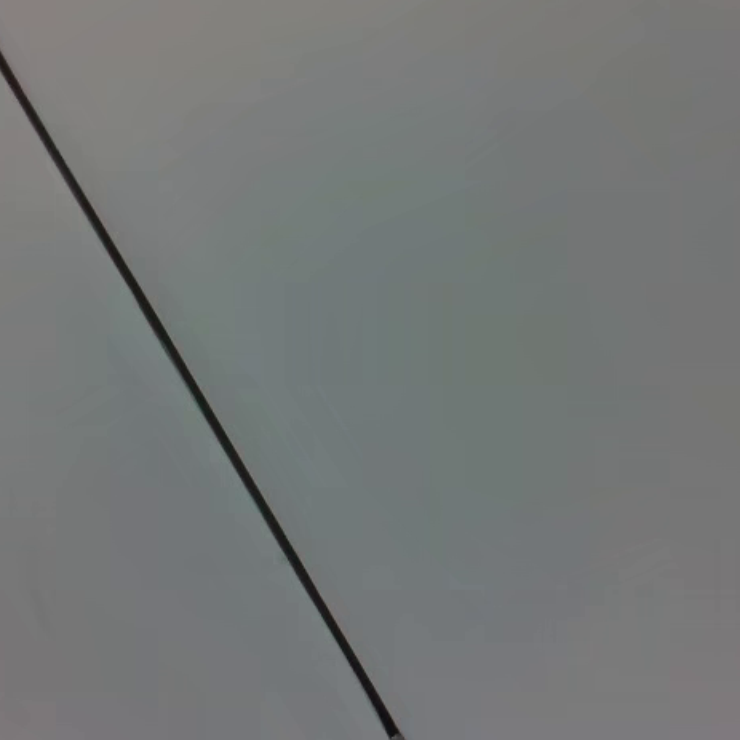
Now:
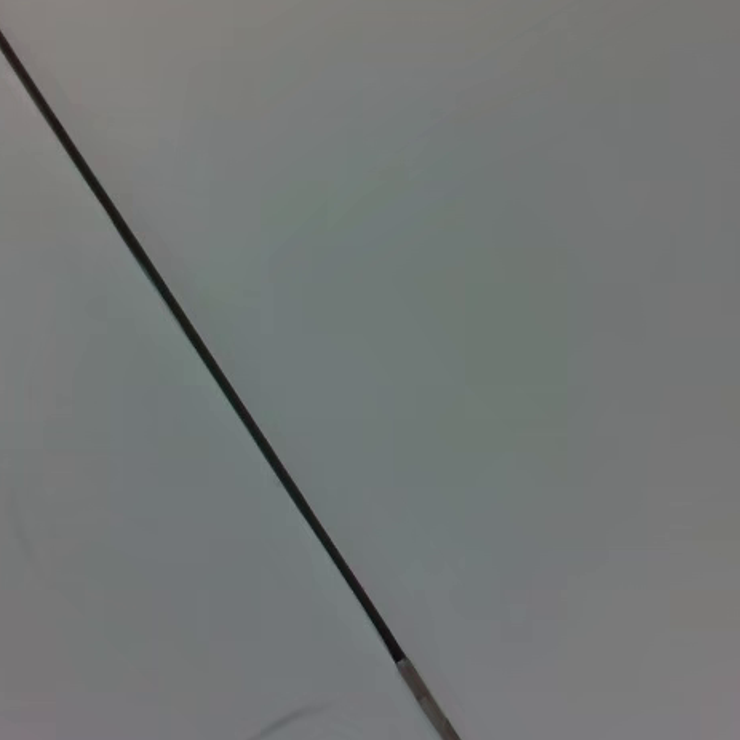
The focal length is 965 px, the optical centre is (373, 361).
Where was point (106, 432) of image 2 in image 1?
[121, 500]
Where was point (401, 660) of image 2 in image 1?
[395, 735]
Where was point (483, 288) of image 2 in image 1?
[484, 377]
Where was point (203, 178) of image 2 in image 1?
[224, 264]
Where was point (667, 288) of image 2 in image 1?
[660, 384]
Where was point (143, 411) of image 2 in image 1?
[156, 482]
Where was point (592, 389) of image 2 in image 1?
[585, 477]
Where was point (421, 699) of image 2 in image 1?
out of view
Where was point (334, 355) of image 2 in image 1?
[340, 435]
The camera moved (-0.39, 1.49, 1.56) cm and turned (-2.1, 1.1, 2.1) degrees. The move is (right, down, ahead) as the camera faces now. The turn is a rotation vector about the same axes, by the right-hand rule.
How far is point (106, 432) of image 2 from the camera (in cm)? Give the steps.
In image 1: (121, 500)
Lens distortion: small
Without the rotation = (121, 500) rotated by (2.1, -1.1, -2.1) degrees = (107, 474)
Disparity in y = 474 - 432 = 42 px
Pixels from centre = 474 - 361 = 113 px
Depth = (focal length * move down - pixels from centre * move ahead) / disparity = (965 * 1.49 - 113 * 1.56) / 42 = (1437.85 - 176.28) / 42 = 1261.57 / 42 = 30.0 cm
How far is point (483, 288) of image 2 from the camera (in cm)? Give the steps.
In image 1: (484, 377)
Lens distortion: small
Without the rotation = (484, 377) rotated by (2.1, -1.1, -2.1) degrees = (465, 338)
Disparity in y = 338 - 288 = 50 px
Pixels from centre = 338 - 361 = -23 px
Depth = (focal length * move down - pixels from centre * move ahead) / disparity = (965 * 1.49 - (-23) * 1.56) / 50 = (1437.85 - (-35.88)) / 50 = 1473.73 / 50 = 29.5 cm
